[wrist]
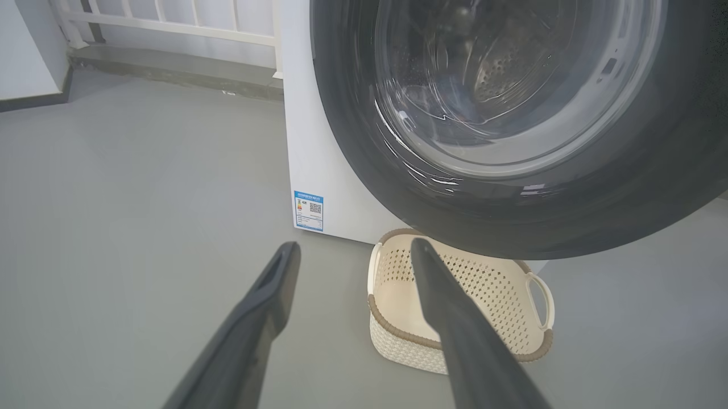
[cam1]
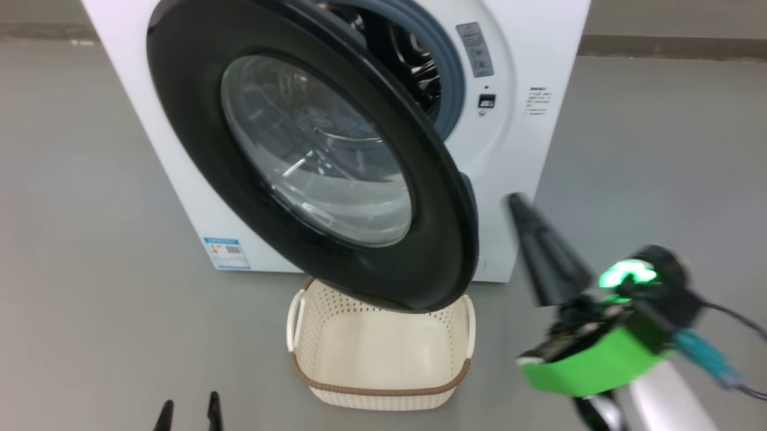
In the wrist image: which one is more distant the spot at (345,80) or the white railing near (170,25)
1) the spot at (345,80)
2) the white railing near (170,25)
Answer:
2) the white railing near (170,25)
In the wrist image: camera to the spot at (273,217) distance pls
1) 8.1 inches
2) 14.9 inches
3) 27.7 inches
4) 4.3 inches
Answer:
3) 27.7 inches
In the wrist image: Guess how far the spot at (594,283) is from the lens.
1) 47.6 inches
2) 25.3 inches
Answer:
2) 25.3 inches
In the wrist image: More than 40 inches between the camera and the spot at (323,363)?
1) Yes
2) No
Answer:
2) No
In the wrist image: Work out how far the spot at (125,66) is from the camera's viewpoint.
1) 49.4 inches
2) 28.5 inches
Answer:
1) 49.4 inches
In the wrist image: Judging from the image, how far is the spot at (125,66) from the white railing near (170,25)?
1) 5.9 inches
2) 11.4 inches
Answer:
2) 11.4 inches
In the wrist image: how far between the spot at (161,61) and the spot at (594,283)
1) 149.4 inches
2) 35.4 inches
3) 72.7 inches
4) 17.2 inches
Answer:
3) 72.7 inches
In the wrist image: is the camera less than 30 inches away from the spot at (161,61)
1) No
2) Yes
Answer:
1) No
